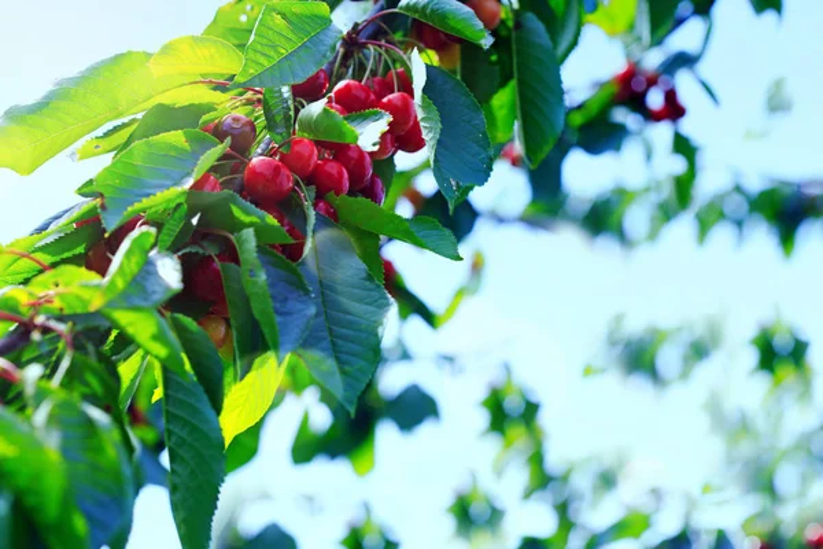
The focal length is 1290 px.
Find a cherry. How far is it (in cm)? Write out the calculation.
Position in the image: (268, 180)
Opposite edges: (244, 172), (292, 188)
Span in pixels = √((292 - 244)² + (188 - 172)²) = 51 px
True span ≈ 2.2 cm
Depth = focal length × true span / span in pixels = 1290 × 2.2 / 51 = 55.6 cm
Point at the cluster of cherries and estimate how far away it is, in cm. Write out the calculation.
Position in the image: (641, 89)
Opposite edges: (616, 76), (683, 115)
Span in pixels = √((683 - 616)² + (115 - 76)²) = 78 px
True span ≈ 7.7 cm
Depth = focal length × true span / span in pixels = 1290 × 7.7 / 78 = 127.3 cm
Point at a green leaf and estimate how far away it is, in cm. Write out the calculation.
Position in the image: (342, 316)
Opposite edges: (331, 221), (350, 409)
Span in pixels = √((350 - 331)² + (409 - 221)²) = 189 px
True span ≈ 7.8 cm
Depth = focal length × true span / span in pixels = 1290 × 7.8 / 189 = 53.2 cm
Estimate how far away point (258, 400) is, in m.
0.563
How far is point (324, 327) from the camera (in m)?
0.529
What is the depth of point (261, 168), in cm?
56.4
